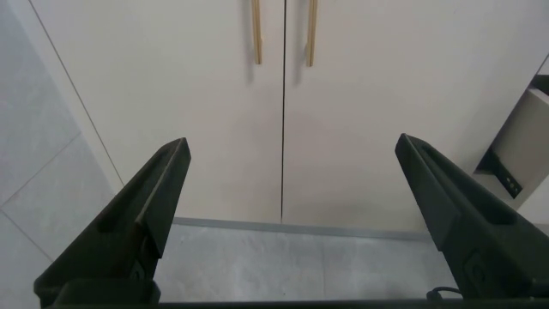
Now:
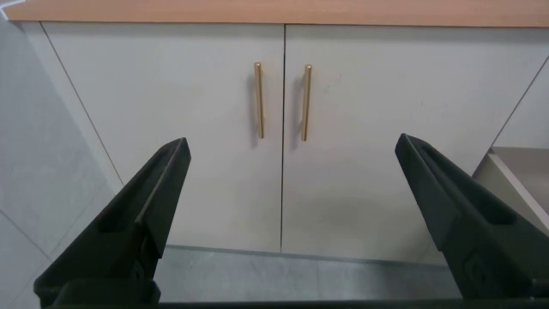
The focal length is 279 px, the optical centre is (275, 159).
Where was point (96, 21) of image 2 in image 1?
out of view
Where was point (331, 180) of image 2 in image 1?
[340, 126]
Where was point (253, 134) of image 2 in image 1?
[249, 63]
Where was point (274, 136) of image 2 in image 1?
[274, 65]
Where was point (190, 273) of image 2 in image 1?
[180, 250]
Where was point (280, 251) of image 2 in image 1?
[281, 222]
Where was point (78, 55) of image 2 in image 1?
out of view
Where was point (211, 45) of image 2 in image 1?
out of view
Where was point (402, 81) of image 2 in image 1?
out of view
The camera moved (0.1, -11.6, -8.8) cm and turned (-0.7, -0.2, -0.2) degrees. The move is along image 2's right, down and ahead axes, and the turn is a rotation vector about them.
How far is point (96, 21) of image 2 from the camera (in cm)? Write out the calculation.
Match in image 1: out of view, so can't triangulate
Estimated depth ≈ 42.5 cm
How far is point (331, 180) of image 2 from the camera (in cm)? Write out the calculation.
Match in image 1: (340, 126)
Lens distortion: small
Without the rotation = (340, 126) rotated by (0.7, 0.2, 0.2) degrees = (341, 123)
Parallax in y = 123 − 180 = -57 px
Pixels from centre = 123 − 159 = -36 px
Depth = (focal length × move down − pixels from centre × move ahead) ÷ parallax = (279 × (-11.6) − (-36) × (-8.8)) ÷ (-57) = (-3236.4 − 316.8) ÷ (-57) = -3553.2 ÷ (-57) = 62.3 cm
